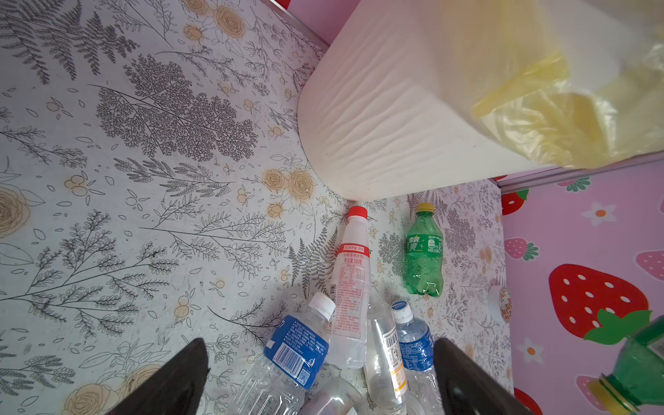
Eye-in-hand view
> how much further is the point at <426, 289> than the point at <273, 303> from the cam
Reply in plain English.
The point at <426, 289> is 10.6 cm farther back.
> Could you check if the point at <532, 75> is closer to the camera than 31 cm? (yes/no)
Yes
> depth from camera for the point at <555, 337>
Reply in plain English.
I'd say 63.9 cm.
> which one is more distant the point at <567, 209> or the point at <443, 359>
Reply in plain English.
The point at <567, 209> sits farther back.
